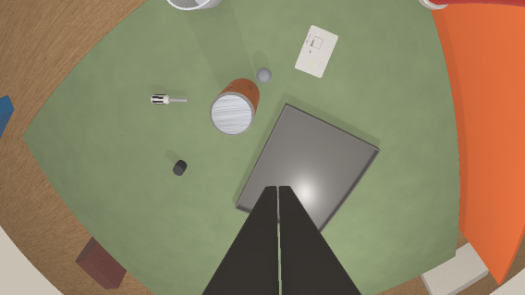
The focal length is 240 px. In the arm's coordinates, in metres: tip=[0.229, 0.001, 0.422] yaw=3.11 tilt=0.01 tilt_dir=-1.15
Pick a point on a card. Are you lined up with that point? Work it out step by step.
Card: pixel (316, 51)
Going straight down, the gripper lands at: (276, 79)
Offset right in the image ≈ 0.073 m
Offset up in the image ≈ 0.053 m
Image right, in the arm's axes = (cos(yaw), sin(yaw)) = (cos(3.11), sin(3.11)) = (-1.000, 0.032)
Image up, in the arm's axes = (-sin(yaw), cos(yaw)) = (-0.032, -1.000)
Move = offset right · image right + offset up · image up = 0.073 · (-1.000, 0.032) + 0.053 · (-0.032, -1.000) = (-0.075, -0.051) m
New position = tip + move = (0.229, 0.001) + (-0.075, -0.051) = (0.154, -0.050) m
Length of the move = √((-0.075)² + (-0.051)²) = 0.091 m
Lined up (within 0.02 m)? 0.091 ≥ 0.02, so no
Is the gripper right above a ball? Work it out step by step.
Ball: pixel (263, 75)
Going straight down, the gripper lands at: (276, 79)
Offset right in the image ≈ -0.021 m
Offset up in the image ≈ 0.013 m
Image right, in the arm's axes = (cos(yaw), sin(yaw)) = (cos(3.11), sin(3.11)) = (-1.000, 0.032)
Image up, in the arm's axes = (-sin(yaw), cos(yaw)) = (-0.032, -1.000)
Move = offset right · image right + offset up · image up = -0.021 · (-1.000, 0.032) + 0.013 · (-0.032, -1.000) = (0.021, -0.014) m
New position = tip + move = (0.229, 0.001) + (0.021, -0.014) = (0.250, -0.013) m
Length of the move = √(0.021² + (-0.014)²) = 0.025 m
Lined up (within 0.02 m)? 0.025 ≥ 0.02, so no
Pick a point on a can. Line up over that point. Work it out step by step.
Can: pixel (235, 107)
Going straight down, the gripper lands at: (276, 79)
Offset right in the image ≈ -0.058 m
Offset up in the image ≈ -0.017 m
Image right, in the arm's axes = (cos(yaw), sin(yaw)) = (cos(3.11), sin(3.11)) = (-1.000, 0.032)
Image up, in the arm's axes = (-sin(yaw), cos(yaw)) = (-0.032, -1.000)
Move = offset right · image right + offset up · image up = -0.058 · (-1.000, 0.032) + (-0.017) · (-0.032, -1.000) = (0.059, 0.015) m
New position = tip + move = (0.229, 0.001) + (0.059, 0.015) = (0.288, 0.016) m
Length of the move = √(0.059² + 0.015²) = 0.061 m
Lined up before moving (within 0.02 m)? 0.061 ≥ 0.02, so no
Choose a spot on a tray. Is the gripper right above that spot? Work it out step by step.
Tray: pixel (309, 165)
Going straight down, the gripper lands at: (276, 79)
Offset right in the image ≈ 0.065 m
Offset up in the image ≈ -0.178 m
Image right, in the arm's axes = (cos(yaw), sin(yaw)) = (cos(3.11), sin(3.11)) = (-1.000, 0.032)
Image up, in the arm's axes = (-sin(yaw), cos(yaw)) = (-0.032, -1.000)
Move = offset right · image right + offset up · image up = 0.065 · (-1.000, 0.032) + (-0.178) · (-0.032, -1.000) = (-0.059, 0.180) m
New position = tip + move = (0.229, 0.001) + (-0.059, 0.180) = (0.170, 0.181) m
Length of the move = √((-0.059)² + 0.180²) = 0.189 m
Lined up (within 0.02 m)? 0.189 ≥ 0.02, so no
